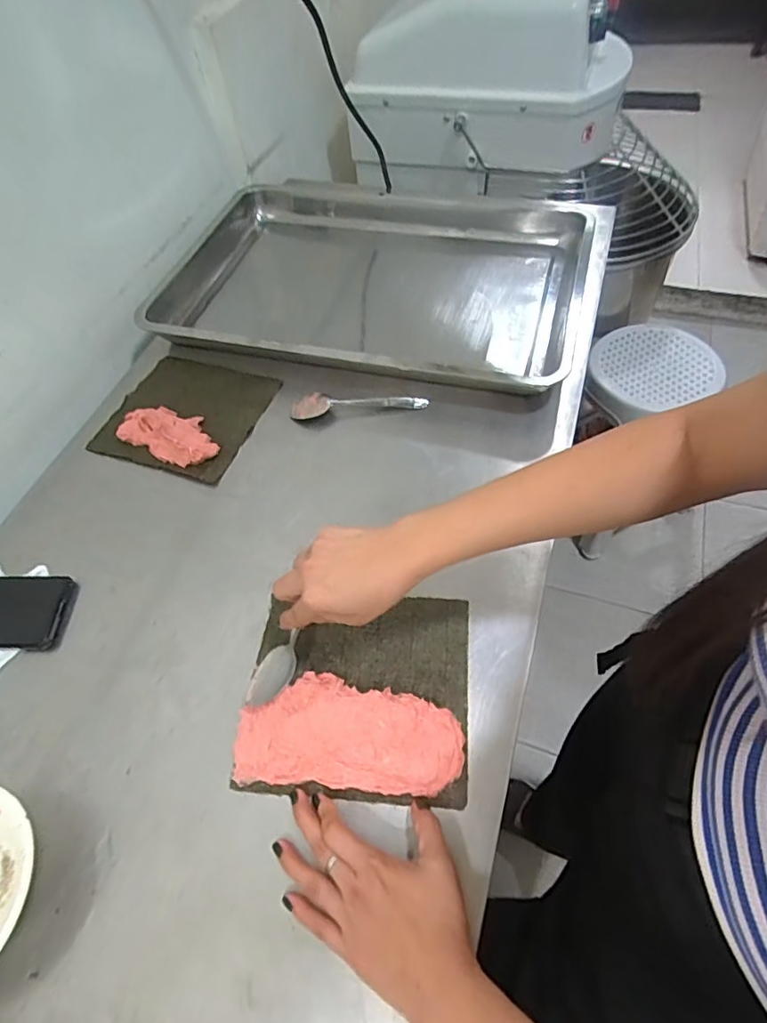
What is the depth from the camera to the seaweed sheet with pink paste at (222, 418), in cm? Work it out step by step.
Edges: (87, 449), (280, 381)
Physical size parallel to the image plane ≈ 26.4 cm
Size in pixels = √((280 - 87)² + (449 - 381)²) = 205 px
Focal length ≈ 520 px
Distance from the camera = focal length · physical size / size in pixels = 520 · 26.4 / 205 = 67.0 cm
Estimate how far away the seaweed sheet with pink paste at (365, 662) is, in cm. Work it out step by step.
Edges: (406, 598), (406, 805)
Physical size parallel to the image plane ≈ 18.4 cm
Size in pixels = 805 - 598 = 207 px
Distance from the camera = focal length · physical size / size in pixels = 520 · 18.4 / 207 = 46.2 cm
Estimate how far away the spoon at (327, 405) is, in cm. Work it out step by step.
Edges: (290, 413), (427, 399)
Physical size parallel to the image plane ≈ 17.1 cm
Size in pixels = √((427 - 290)² + (413 - 399)²) = 138 px
Distance from the camera = focal length · physical size / size in pixels = 520 · 17.1 / 138 = 64.4 cm
